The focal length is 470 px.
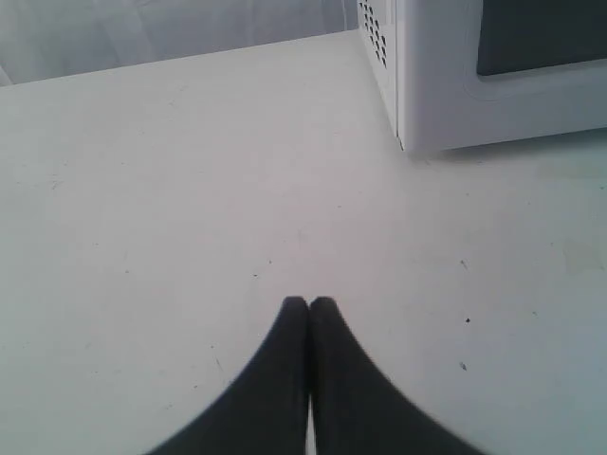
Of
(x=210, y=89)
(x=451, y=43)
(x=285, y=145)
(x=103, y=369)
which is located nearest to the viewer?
(x=103, y=369)

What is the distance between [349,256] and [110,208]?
242 millimetres

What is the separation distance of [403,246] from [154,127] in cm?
35.2

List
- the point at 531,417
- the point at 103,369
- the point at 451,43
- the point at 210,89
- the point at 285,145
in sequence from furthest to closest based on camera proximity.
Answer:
the point at 210,89
the point at 285,145
the point at 451,43
the point at 103,369
the point at 531,417

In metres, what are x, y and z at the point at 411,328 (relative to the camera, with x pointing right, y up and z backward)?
(0.069, -0.077, -0.296)

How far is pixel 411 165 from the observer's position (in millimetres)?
441

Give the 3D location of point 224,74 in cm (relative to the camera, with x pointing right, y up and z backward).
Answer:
(-10.8, 18.4, -65.2)

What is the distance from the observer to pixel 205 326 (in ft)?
1.04

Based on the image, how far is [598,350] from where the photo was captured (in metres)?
0.27

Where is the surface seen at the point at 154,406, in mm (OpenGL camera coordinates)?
(-85, -116, -273)

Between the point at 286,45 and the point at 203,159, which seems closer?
the point at 203,159

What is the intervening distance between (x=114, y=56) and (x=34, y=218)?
457mm

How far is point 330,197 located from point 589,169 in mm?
223

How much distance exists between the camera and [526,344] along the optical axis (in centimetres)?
27.8

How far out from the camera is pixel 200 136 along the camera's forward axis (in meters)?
0.53

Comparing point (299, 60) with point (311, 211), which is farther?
point (299, 60)

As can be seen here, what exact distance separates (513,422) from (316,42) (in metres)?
0.59

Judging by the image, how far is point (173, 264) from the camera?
1.225 ft

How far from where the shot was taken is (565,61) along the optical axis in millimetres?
390

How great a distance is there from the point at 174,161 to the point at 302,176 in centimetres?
14.7

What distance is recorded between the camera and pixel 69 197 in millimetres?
477

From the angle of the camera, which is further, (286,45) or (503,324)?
(286,45)

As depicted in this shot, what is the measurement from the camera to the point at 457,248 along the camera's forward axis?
0.35 meters
